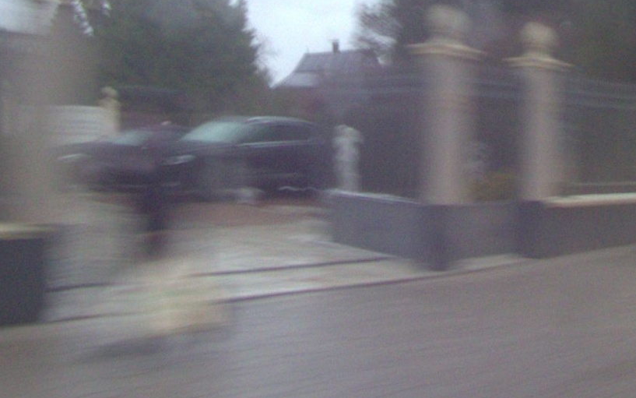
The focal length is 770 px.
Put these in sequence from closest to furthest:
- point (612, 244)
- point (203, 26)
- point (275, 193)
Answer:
point (612, 244), point (275, 193), point (203, 26)

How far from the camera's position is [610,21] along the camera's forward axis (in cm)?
1165

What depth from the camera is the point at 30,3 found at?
5.61 meters

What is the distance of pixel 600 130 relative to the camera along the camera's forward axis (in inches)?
464

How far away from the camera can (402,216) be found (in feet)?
28.3

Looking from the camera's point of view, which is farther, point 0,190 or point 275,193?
point 275,193

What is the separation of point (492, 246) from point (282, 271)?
8.58 ft

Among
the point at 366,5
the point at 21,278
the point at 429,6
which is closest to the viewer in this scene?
the point at 21,278

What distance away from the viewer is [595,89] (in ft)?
38.5

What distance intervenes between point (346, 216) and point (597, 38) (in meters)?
5.24

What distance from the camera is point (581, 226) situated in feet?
32.0

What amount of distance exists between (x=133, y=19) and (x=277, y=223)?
144 ft

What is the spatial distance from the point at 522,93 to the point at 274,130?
767 cm

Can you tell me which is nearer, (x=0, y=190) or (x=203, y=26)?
(x=0, y=190)

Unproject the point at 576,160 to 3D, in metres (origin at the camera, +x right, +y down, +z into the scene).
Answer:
(3.37, -0.49, 9.84)

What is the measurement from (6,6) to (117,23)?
49.6 metres

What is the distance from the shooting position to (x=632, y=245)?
9.88 metres

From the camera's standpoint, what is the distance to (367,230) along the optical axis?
9162 mm

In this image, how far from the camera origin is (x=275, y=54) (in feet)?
255

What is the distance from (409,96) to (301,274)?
7.58 feet

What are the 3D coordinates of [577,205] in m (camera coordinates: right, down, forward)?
(3.34, 0.07, 9.75)

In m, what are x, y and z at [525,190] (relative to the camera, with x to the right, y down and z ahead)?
(2.52, -0.10, 9.22)

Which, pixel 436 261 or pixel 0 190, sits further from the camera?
pixel 436 261
